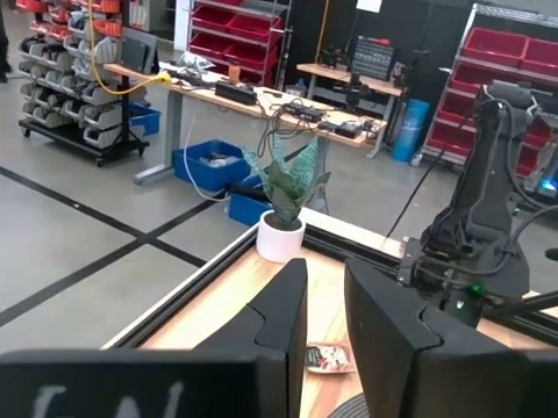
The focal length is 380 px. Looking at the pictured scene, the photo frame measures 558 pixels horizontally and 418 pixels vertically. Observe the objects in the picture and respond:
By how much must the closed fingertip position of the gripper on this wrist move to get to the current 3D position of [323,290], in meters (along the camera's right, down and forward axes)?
(0.072, 0.137, 0.608)

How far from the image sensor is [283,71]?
5.10m

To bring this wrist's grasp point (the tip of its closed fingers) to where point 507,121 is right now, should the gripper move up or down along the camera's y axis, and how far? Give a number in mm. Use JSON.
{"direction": "up", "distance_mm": 153}

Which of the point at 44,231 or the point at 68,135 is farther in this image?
the point at 68,135

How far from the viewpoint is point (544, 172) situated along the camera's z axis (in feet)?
11.91

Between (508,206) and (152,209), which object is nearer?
(508,206)

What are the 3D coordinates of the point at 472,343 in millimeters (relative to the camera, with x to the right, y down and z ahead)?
(31, 21, 58)

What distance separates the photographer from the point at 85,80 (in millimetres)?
2829

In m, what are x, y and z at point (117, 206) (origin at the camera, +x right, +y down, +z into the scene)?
(-1.067, -0.019, 2.535)

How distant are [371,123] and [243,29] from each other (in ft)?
11.12

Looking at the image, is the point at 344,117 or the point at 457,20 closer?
the point at 344,117

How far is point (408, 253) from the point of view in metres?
0.84

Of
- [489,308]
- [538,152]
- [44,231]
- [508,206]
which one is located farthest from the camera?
[538,152]

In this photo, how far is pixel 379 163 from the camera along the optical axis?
4.40m

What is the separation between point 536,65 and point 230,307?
4308mm

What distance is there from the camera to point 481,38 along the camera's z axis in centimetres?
382.6

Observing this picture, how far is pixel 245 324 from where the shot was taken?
0.07 meters

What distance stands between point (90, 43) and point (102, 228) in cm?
133.5

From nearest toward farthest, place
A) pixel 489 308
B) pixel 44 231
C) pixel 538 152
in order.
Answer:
pixel 489 308 → pixel 44 231 → pixel 538 152

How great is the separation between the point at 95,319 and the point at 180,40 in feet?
15.80

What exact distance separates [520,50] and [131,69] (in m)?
3.66

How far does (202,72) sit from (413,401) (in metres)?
2.92

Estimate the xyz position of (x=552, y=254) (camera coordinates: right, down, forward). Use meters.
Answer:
(1.703, 0.285, 2.252)

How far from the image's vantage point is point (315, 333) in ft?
2.01

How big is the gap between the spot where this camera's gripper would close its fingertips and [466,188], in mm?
613

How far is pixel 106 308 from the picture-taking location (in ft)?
5.65

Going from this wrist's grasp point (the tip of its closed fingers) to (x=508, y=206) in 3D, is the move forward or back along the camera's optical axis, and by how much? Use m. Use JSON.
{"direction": "forward", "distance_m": 0.435}
